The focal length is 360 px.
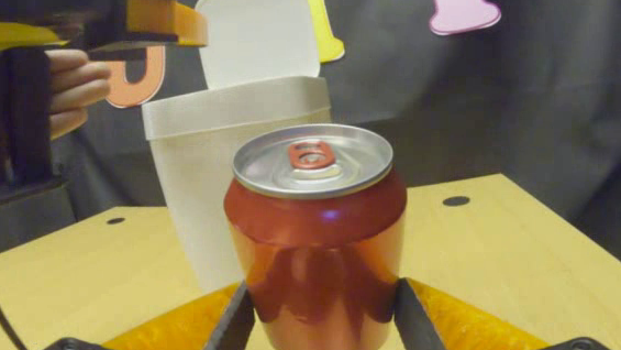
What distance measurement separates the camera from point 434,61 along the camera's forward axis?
0.685 meters

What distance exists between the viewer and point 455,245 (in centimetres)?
47.1

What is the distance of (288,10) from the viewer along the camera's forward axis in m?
0.459

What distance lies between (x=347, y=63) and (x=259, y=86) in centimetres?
48.5

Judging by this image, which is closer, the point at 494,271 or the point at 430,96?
the point at 494,271

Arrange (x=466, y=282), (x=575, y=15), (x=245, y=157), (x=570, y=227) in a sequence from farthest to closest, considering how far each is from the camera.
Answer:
(x=575, y=15) → (x=570, y=227) → (x=466, y=282) → (x=245, y=157)

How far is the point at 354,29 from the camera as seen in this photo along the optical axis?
0.730 meters

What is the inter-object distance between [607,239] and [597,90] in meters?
0.442

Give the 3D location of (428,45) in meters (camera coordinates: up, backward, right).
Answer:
(0.311, -0.678, 0.254)

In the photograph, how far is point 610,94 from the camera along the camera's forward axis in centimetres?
57.1

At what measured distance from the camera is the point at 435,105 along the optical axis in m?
0.720

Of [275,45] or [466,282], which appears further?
[275,45]

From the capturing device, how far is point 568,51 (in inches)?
22.95

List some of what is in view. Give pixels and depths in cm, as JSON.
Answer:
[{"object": "light wooden tabletop", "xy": [534, 263], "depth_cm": 36.2}, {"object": "upright red pop can", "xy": [317, 241], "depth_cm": 10.1}]

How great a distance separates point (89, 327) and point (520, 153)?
89.4cm

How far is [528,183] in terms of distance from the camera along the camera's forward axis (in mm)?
712

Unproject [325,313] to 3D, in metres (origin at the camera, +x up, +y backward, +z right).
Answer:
(-0.057, -0.118, 0.005)

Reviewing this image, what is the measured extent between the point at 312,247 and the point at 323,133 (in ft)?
0.175
